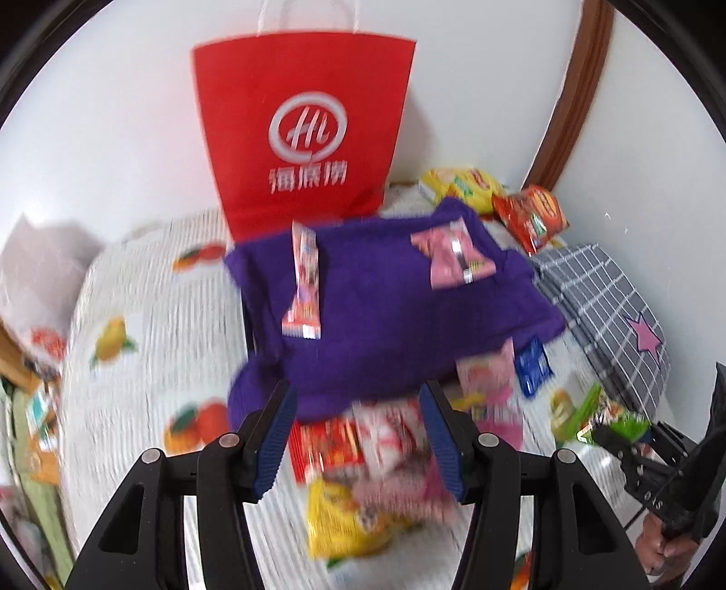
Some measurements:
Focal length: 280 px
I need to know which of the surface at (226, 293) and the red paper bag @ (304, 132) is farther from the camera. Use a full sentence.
Depth comparison of the surface at (226, 293) and the red paper bag @ (304, 132): the farther is the surface at (226, 293).
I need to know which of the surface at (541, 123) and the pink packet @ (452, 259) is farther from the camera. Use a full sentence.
Depth comparison of the surface at (541, 123) and the pink packet @ (452, 259): the farther is the surface at (541, 123).
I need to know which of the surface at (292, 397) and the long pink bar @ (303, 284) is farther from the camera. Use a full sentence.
Depth comparison of the surface at (292, 397) and the long pink bar @ (303, 284): the farther is the long pink bar @ (303, 284).
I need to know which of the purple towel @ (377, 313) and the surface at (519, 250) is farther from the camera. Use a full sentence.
Depth comparison of the purple towel @ (377, 313) and the surface at (519, 250): the farther is the surface at (519, 250).
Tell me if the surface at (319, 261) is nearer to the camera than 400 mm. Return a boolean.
true
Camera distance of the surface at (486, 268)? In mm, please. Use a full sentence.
The distance between the lens and the surface at (486, 268) is 298 mm.
